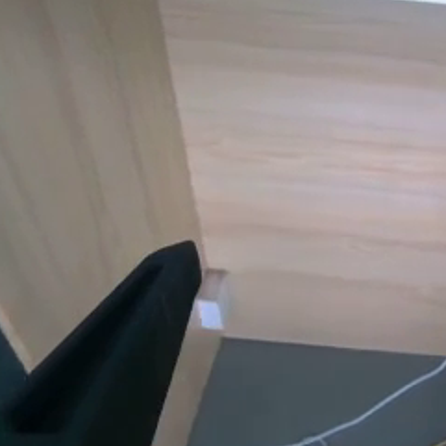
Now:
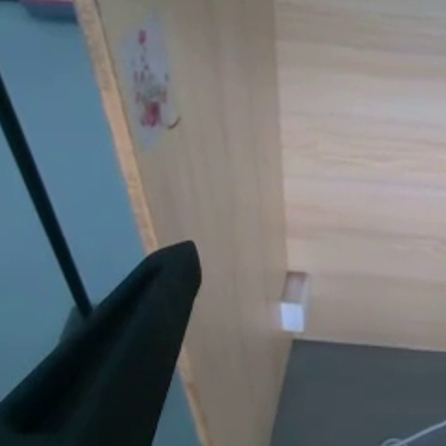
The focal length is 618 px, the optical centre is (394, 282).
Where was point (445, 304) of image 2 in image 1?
[367, 302]
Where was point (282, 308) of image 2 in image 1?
[198, 305]
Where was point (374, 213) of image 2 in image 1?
[285, 211]
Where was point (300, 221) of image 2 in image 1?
[213, 218]
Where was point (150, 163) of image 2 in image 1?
out of view
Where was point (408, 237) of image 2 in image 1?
[321, 235]
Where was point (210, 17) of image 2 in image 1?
[38, 12]
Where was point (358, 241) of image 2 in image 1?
[272, 239]
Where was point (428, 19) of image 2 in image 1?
[310, 16]
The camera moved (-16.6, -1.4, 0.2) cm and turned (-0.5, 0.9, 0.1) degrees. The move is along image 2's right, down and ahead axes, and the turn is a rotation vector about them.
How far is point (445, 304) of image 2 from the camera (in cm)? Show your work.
Same point in image 1: (367, 302)
Lens distortion: small
Corrected for the turn = (367, 302) rotated by (0.5, -0.9, -0.1) degrees = (357, 297)
Disparity in x = 357 − 445 = -88 px
Pixels from centre = 357 − 394 = -37 px
Depth = (focal length × move right − pixels from centre × move ahead) / disparity = (618 × (-16.6) − (-37) × 0.2) / (-88) = (-10258.8 − (-7.4)) / (-88) = -10251.4 / (-88) = 116.5 cm
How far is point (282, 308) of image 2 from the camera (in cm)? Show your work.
Same point in image 1: (198, 305)
Lens distortion: small
Corrected for the turn = (198, 305) rotated by (0.5, -0.9, -0.1) degrees = (187, 300)
Disparity in x = 187 − 282 = -95 px
Pixels from centre = 187 − 394 = -207 px
Depth = (focal length × move right − pixels from centre × move ahead) / disparity = (618 × (-16.6) − (-207) × 0.2) / (-95) = (-10258.8 − (-41.4)) / (-95) = -10217.4 / (-95) = 107.6 cm
